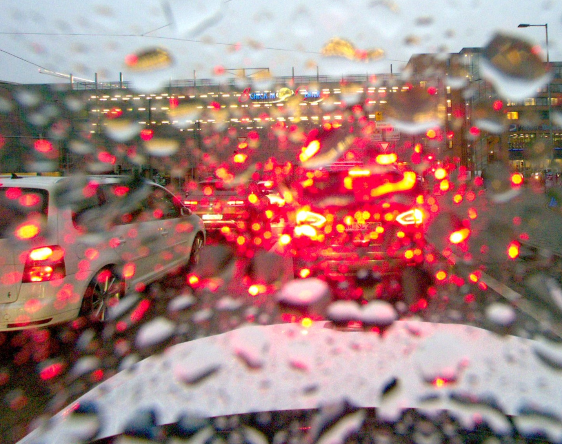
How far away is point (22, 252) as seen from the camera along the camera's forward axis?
13.0ft

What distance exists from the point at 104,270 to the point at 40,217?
81 cm

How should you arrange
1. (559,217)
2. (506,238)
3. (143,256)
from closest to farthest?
(143,256) → (506,238) → (559,217)

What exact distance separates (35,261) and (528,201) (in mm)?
17088

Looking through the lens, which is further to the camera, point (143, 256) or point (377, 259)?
point (143, 256)

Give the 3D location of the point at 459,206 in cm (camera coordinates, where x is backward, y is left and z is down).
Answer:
(-1529, -774, -63)

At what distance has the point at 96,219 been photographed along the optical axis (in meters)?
4.42

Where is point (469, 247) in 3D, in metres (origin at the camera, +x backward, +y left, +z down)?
(-7.78, -4.12, 0.56)

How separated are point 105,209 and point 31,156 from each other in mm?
821

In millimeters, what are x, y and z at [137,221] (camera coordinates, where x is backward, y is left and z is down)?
(-5105, 1688, -35)

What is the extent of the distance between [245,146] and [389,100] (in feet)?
34.8

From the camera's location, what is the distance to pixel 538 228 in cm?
874

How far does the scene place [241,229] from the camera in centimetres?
1048

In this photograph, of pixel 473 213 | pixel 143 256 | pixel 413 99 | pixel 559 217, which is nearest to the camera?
pixel 143 256

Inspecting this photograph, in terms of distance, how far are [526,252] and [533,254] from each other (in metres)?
0.21

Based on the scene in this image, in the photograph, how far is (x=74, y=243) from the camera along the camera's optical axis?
162 inches

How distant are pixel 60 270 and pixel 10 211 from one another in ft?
2.38

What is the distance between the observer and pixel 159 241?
561cm

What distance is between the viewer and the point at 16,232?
4.00 m

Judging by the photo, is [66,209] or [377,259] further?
[377,259]

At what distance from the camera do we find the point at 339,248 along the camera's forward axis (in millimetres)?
4814

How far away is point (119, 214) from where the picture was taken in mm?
4953
